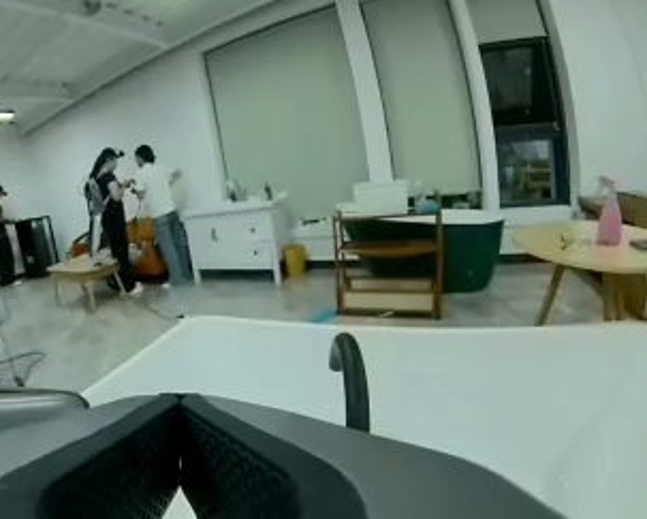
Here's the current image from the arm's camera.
the spot at pixel (x=203, y=321) depth from viewpoint: 1.08 m
measured depth of the spot at pixel (x=223, y=165): 3.34 m
range to the spot at pixel (x=432, y=203): 2.03 m
range the spot at pixel (x=432, y=203) to the spot at pixel (x=120, y=381): 1.88 m
the spot at pixel (x=408, y=323) to the spot at pixel (x=223, y=165) dist: 2.47 m
the spot at pixel (x=159, y=103) z-depth: 3.16 m
the spot at pixel (x=120, y=381) depth (from camera): 0.74 m
the spot at pixel (x=139, y=99) z-depth: 3.17 m
